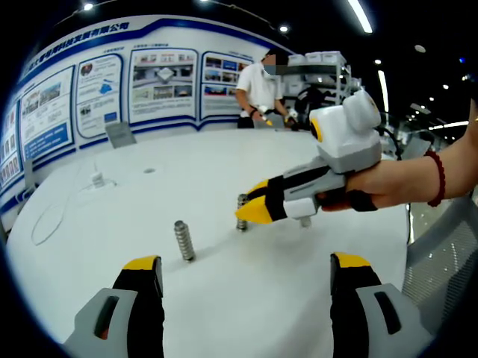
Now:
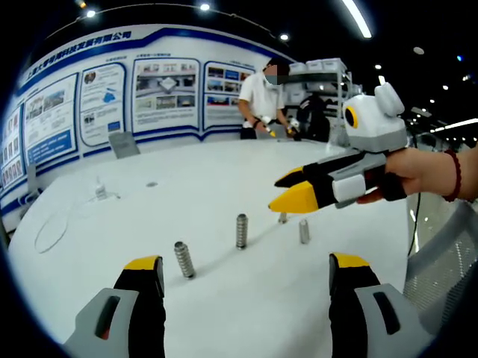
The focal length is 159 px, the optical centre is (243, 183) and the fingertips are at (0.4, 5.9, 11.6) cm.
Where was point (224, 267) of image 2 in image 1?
[225, 250]
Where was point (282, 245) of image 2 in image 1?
[283, 228]
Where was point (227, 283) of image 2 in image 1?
[228, 266]
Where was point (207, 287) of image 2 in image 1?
[207, 270]
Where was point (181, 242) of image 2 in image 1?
[181, 221]
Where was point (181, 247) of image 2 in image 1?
[181, 227]
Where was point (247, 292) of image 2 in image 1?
[249, 276]
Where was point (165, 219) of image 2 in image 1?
[163, 204]
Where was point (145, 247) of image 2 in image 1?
[143, 232]
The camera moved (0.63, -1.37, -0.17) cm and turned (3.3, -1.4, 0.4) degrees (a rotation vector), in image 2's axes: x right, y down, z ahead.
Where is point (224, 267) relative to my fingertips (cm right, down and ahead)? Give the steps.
Match in image 1: (225, 250)
Lens distortion: small
Corrected for the turn = (225, 250) rotated by (-3.3, 1.4, -0.4) degrees = (229, 261)
Disparity in y = 261 − 267 = -6 px, too small to triangulate
Depth ≈ 18.9 cm
Right of the camera ≈ -2.5 cm
Down from the camera ≈ 11.3 cm
Offset = (right, down, depth) − fingertips = (-2.5, 11.3, 18.9) − (0.4, 5.9, 11.6) = (-2.9, 5.4, 7.3) cm
Is that point where the fingertips would close? no
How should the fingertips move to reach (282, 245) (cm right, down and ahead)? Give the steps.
Match in image 1: (283, 228)
Lens distortion: small
Corrected for the turn = (283, 228) rotated by (-3.3, 1.4, -0.4) degrees = (288, 238)
Disparity in y = 238 − 245 = -7 px, too small to triangulate
Depth ≈ 22.9 cm
Right of the camera ≈ 6.1 cm
Down from the camera ≈ 9.7 cm
Offset = (right, down, depth) − fingertips = (6.1, 9.7, 22.9) − (0.4, 5.9, 11.6) = (5.7, 3.8, 11.3) cm
Is that point where the fingertips would close? no
